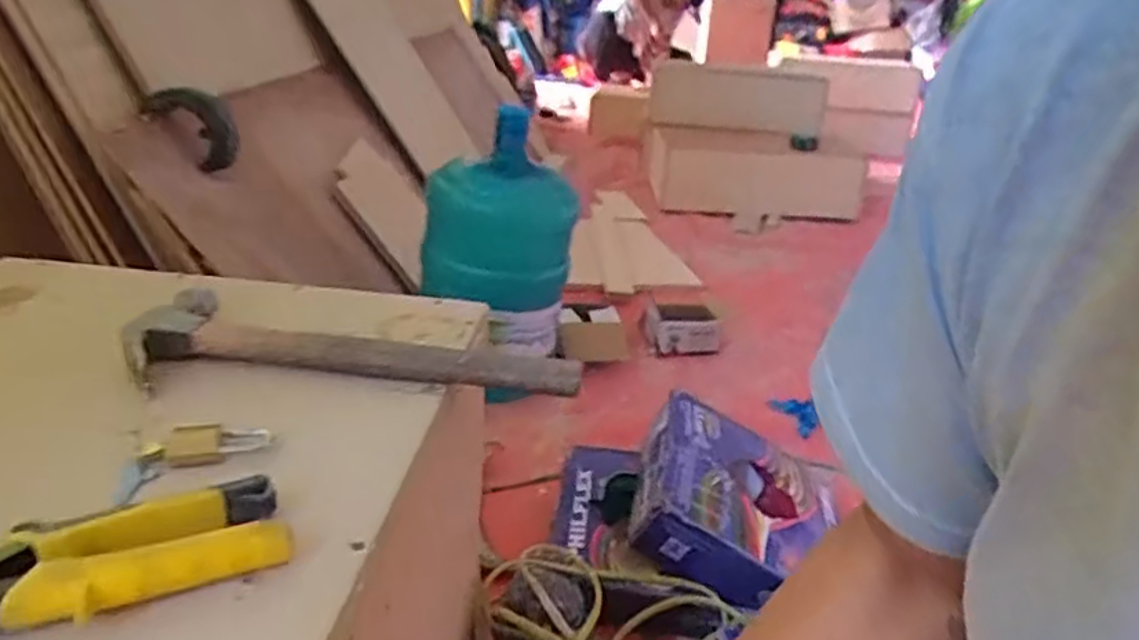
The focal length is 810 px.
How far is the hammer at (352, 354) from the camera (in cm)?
58.2
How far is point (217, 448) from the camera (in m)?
0.465
